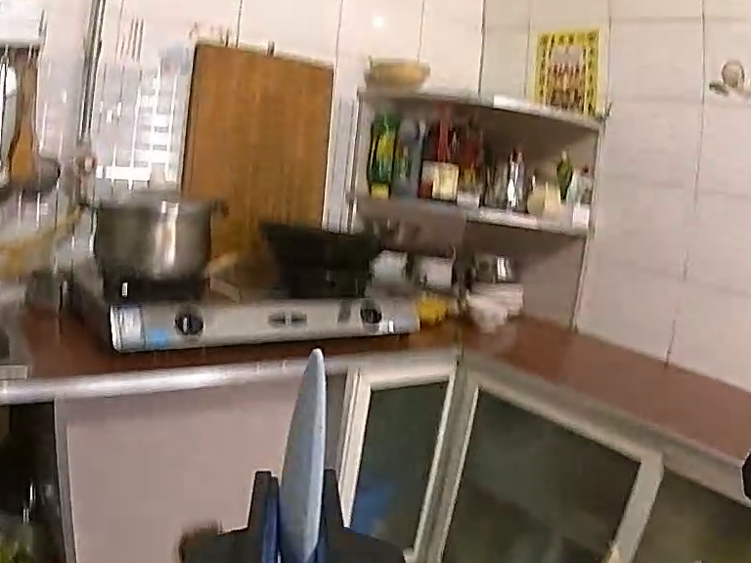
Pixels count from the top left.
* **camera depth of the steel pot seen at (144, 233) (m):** 1.130
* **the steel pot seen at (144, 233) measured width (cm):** 23.7
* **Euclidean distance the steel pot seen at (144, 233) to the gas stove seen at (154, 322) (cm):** 19.3
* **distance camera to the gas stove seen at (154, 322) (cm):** 105.8
